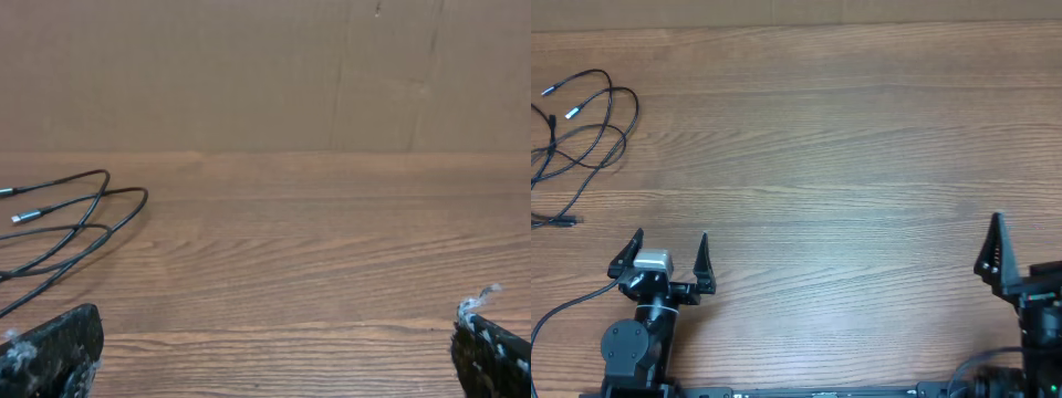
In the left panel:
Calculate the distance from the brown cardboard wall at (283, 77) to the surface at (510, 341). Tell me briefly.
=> Best guess: 542 millimeters.
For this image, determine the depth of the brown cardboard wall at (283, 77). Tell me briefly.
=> About 565 millimeters.
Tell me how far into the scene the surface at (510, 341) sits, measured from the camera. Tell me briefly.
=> Close to 71 millimeters.
